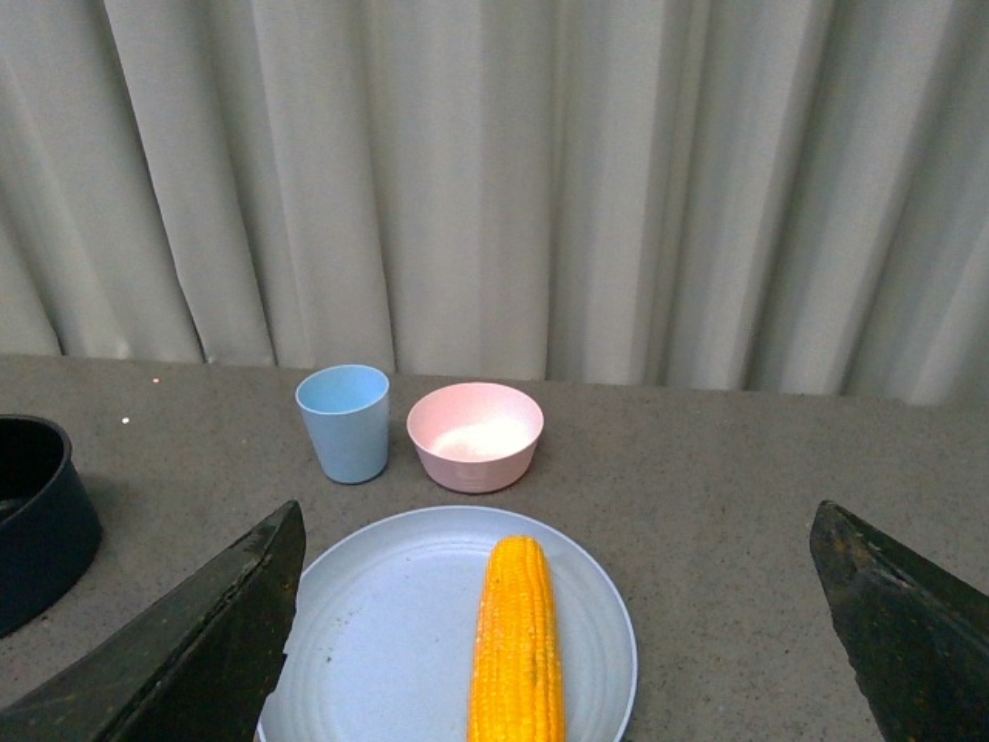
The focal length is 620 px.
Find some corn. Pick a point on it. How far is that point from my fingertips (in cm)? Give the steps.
Where the fingertips would meet: at (543, 516), depth ~ 10.0 cm
Corn: at (516, 687), depth ~ 31.9 cm
Forward = object depth - fingertip depth = 31.9 - 10.0 = 21.9 cm
Right of the fingertips ~ 0.3 cm
Down from the fingertips ~ 13.9 cm
Distance = sqrt(forward**2 + right**2 + down**2) = sqrt(21.9**2 + 0.3**2 + 13.9**2) = 25.9 cm
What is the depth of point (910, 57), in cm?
50.1
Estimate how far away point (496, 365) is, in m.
0.69
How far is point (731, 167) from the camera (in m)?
0.57
